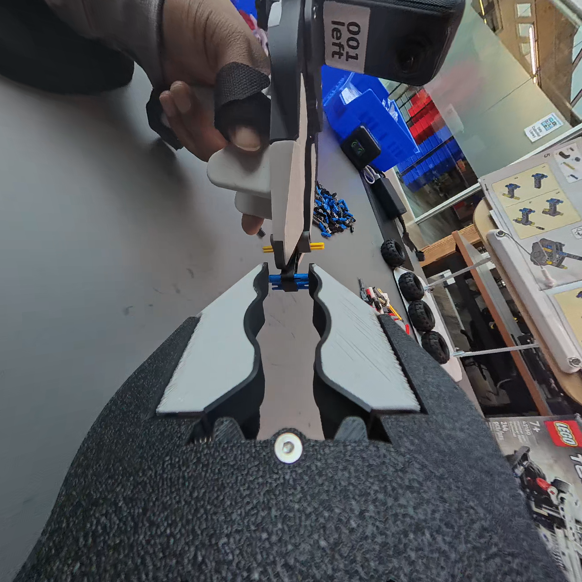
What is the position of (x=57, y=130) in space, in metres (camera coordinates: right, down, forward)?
(-0.155, -0.106, 0.162)

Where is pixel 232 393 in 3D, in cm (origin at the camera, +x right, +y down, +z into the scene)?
(-1.6, 2.8, 6.7)

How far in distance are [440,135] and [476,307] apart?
3.927 meters

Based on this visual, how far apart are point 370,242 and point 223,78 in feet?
1.234

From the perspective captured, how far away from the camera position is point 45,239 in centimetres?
13.6

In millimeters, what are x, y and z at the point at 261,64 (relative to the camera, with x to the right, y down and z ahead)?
(-17, -127, 138)

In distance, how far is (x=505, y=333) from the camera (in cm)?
134.4

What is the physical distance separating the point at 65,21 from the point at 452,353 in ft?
2.096

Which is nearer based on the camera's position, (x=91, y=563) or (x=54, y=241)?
(x=91, y=563)

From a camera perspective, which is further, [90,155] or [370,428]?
[90,155]

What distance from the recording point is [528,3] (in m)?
3.348

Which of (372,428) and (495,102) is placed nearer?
(372,428)

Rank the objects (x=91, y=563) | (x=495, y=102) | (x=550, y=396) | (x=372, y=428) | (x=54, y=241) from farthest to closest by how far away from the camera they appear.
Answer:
(x=495, y=102), (x=550, y=396), (x=54, y=241), (x=372, y=428), (x=91, y=563)

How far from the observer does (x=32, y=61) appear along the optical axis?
0.507 feet

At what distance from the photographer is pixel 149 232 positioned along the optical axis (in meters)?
0.178

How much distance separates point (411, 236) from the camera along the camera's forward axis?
3430 millimetres

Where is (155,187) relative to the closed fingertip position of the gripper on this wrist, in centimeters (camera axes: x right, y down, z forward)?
(-10.8, -6.9, 4.3)

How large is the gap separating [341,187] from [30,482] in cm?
49.9

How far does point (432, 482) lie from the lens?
0.153 feet

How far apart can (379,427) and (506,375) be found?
182.4cm

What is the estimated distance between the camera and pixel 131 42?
0.167 meters

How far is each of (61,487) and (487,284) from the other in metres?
2.012

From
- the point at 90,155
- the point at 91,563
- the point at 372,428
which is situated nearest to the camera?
the point at 91,563

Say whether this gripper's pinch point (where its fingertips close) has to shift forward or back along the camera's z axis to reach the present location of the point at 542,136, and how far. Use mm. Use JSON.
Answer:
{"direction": "forward", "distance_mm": 2882}

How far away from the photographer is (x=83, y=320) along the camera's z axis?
5.24 inches

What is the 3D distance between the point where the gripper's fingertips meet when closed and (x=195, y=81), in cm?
14.6

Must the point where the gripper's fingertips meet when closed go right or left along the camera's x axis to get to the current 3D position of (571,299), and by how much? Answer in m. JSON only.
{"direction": "right", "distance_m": 0.376}
